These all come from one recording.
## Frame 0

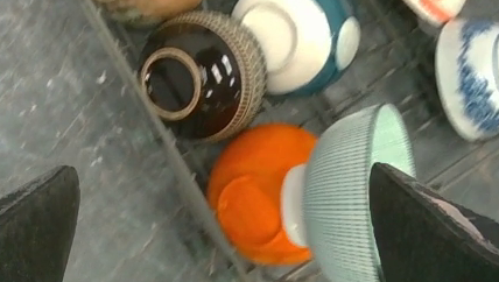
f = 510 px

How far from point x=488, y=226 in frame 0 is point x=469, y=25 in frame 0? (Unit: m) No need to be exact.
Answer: 0.41
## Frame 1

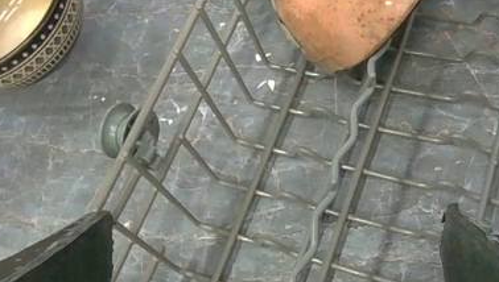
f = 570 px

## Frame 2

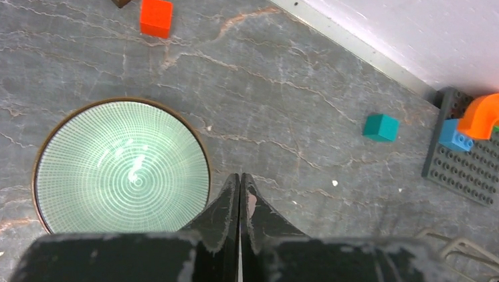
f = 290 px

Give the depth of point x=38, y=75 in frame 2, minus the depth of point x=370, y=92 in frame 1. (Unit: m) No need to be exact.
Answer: -0.08
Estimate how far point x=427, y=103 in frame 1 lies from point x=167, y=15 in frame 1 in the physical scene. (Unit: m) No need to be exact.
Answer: 0.21
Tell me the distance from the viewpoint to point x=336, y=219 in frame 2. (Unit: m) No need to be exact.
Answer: 0.33
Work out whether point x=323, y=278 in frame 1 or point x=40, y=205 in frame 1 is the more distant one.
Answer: point x=40, y=205 in frame 1
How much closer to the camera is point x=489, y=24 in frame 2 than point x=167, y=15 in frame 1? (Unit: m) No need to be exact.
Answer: 0.16
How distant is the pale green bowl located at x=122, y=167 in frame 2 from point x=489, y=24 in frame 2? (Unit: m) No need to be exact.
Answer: 0.35
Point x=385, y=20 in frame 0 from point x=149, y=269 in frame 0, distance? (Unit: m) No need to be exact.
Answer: 0.34
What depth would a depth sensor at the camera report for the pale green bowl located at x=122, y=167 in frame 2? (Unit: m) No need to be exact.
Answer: 0.20
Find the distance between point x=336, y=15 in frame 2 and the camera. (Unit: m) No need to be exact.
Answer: 0.33
